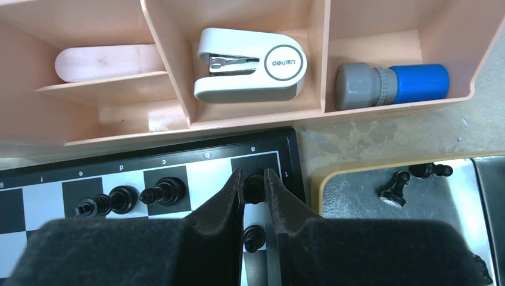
the stapler @ x=256, y=59 real width: 54mm.
nearest pick (the stapler @ x=256, y=59, the black pawn @ x=423, y=170): The stapler.
